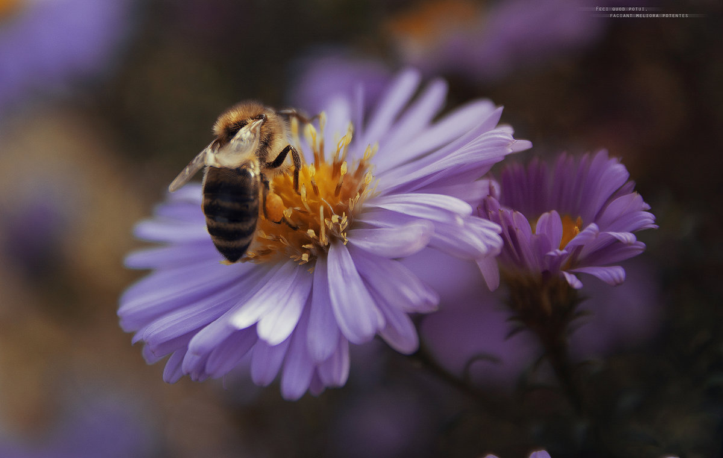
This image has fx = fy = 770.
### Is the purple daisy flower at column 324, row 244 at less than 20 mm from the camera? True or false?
False.

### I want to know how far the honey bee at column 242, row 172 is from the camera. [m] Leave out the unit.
0.059

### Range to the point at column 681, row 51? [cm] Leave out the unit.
8.2

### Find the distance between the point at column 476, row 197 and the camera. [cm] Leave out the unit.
5.2

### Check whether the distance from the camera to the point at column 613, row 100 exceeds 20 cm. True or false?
False.

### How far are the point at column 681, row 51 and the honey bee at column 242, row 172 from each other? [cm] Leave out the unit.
5.1

